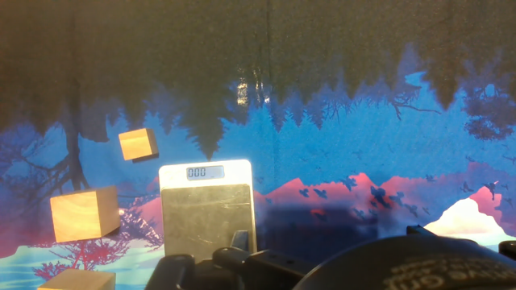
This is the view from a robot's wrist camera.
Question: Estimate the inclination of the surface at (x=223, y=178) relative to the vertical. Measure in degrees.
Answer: 81

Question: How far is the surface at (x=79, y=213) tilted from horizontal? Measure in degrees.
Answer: 2

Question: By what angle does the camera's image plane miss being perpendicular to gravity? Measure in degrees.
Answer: 1

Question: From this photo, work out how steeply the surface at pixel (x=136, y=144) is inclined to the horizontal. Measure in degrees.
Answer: 0

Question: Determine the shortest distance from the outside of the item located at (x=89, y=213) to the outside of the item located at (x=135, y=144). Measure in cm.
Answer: 3.8

